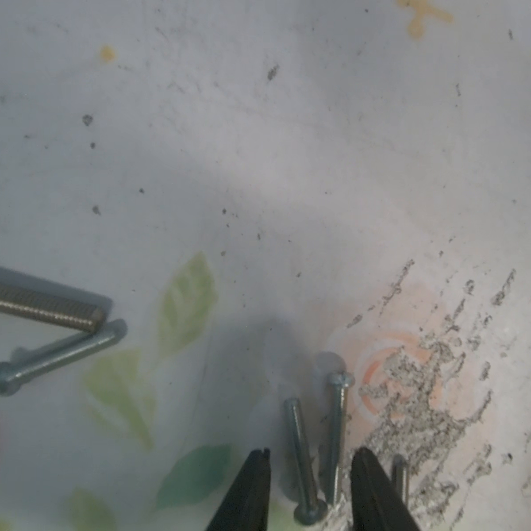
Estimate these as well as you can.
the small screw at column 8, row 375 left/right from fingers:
8.9 centimeters left
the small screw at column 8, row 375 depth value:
8.7 centimeters
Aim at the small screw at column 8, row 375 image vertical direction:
up
